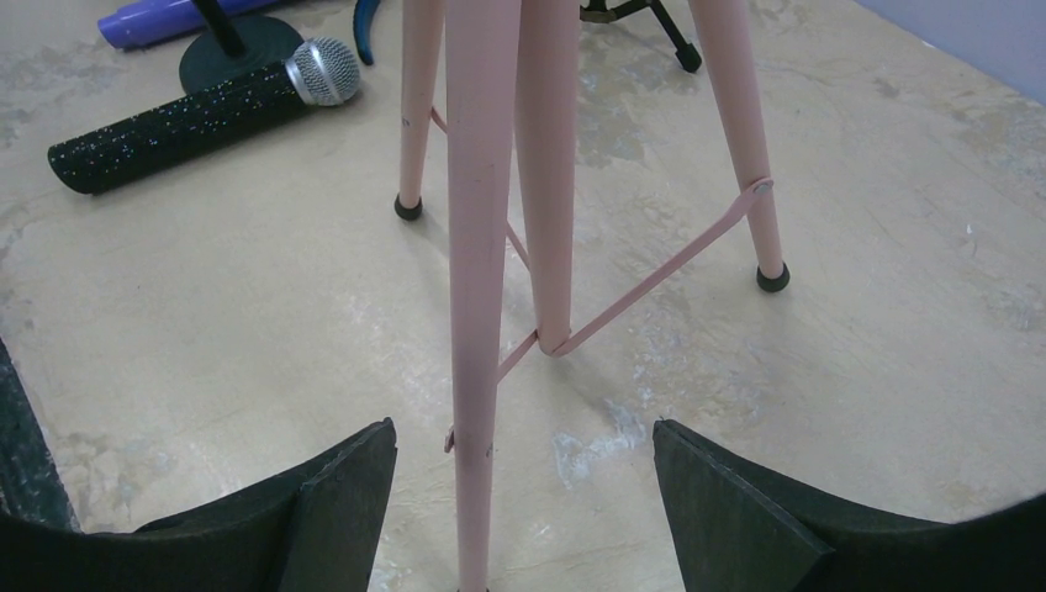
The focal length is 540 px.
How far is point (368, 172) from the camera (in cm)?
41.4
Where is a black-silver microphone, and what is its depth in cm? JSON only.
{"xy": [212, 117], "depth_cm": 40.5}
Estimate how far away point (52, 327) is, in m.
0.37
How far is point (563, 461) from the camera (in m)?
0.31
